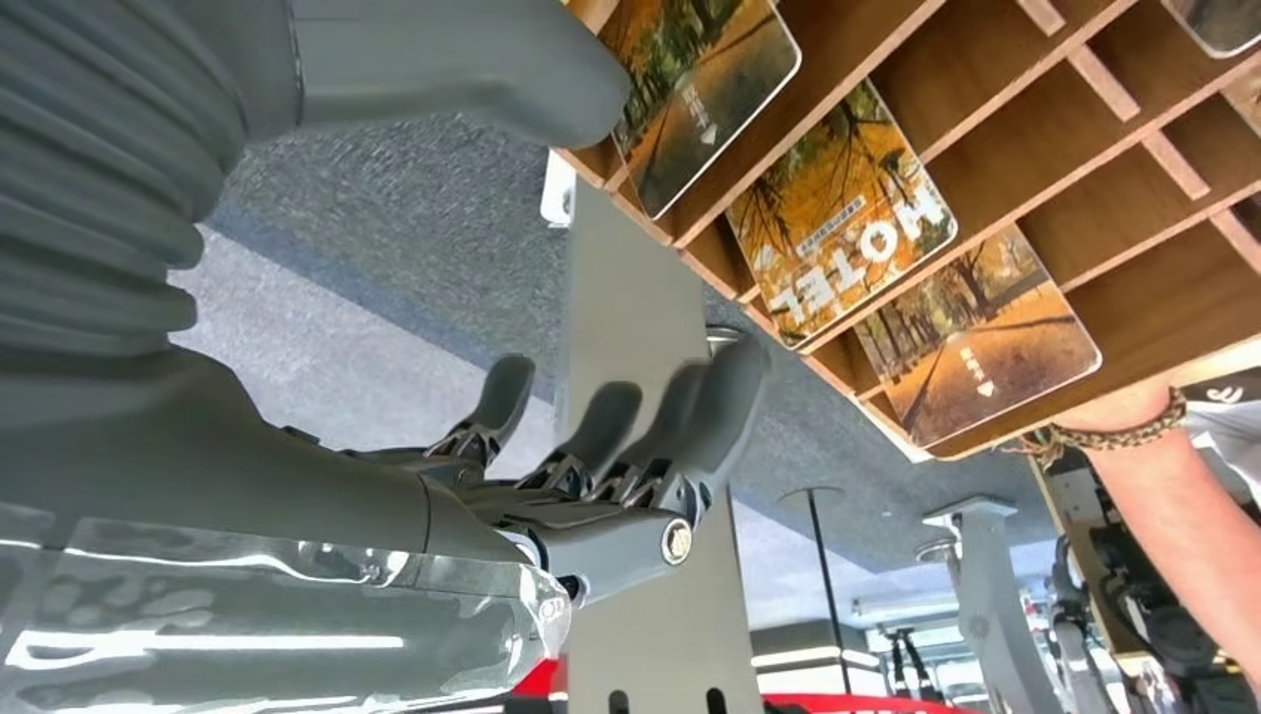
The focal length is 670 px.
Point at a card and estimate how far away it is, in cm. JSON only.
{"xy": [979, 342], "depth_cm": 17.7}
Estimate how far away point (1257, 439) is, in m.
0.670
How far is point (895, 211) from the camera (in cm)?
15.5
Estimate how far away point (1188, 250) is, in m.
0.161
